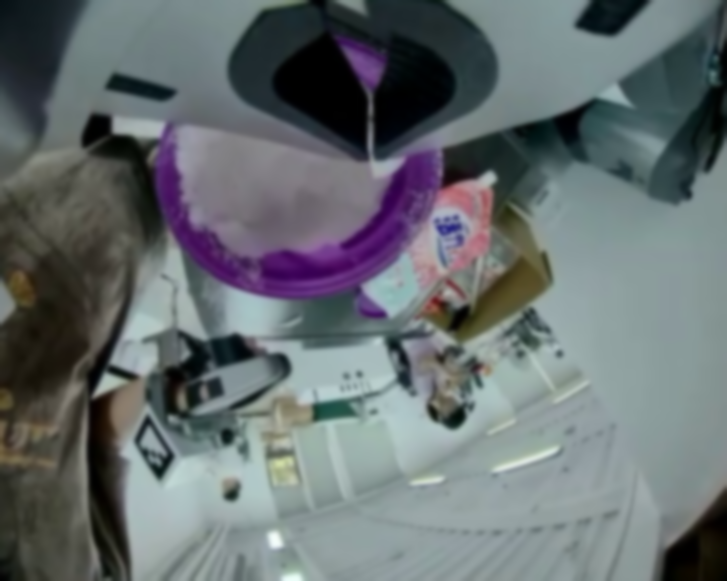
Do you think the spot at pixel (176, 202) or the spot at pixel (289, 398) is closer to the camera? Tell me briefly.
The spot at pixel (176, 202) sits closer.
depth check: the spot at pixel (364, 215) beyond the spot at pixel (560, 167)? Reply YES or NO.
NO.
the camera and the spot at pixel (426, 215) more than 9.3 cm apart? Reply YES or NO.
YES.
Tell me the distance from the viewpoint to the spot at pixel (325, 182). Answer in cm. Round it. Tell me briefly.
Estimated at 17 cm.
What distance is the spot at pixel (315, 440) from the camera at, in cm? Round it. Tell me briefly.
About 422 cm.
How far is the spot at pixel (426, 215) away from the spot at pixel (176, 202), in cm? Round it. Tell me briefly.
My estimate is 16 cm.
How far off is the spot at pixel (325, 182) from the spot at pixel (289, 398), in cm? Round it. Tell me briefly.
Best guess: 454 cm.
